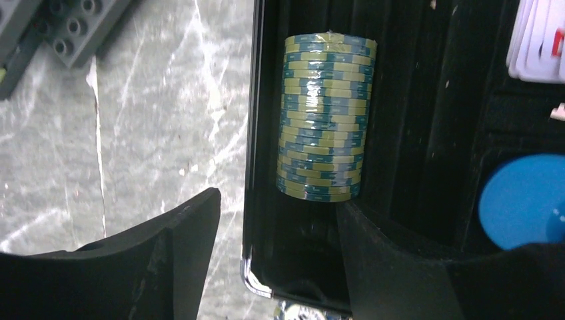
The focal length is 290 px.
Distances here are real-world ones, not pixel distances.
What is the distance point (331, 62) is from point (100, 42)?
15.3 cm

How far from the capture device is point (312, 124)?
0.382 ft

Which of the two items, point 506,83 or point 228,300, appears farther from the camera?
point 228,300

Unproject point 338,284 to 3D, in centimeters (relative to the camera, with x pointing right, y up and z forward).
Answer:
(2.5, -6.1, 14.0)

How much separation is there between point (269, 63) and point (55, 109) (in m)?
0.180

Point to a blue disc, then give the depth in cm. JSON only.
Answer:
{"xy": [526, 200], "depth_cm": 13.0}

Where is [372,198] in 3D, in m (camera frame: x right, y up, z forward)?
(0.044, -0.021, 0.152)

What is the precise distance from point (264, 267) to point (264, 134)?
68 millimetres

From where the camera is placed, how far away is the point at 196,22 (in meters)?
0.171

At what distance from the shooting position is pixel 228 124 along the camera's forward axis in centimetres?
17.8

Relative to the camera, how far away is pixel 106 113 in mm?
200

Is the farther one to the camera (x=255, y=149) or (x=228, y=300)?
(x=228, y=300)

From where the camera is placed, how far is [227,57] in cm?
17.0

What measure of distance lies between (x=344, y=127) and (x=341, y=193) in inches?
1.11

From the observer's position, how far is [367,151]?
148mm

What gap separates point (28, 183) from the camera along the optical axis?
0.766 ft

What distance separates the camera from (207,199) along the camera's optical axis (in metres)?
0.126

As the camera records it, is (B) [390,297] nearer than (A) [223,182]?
Yes
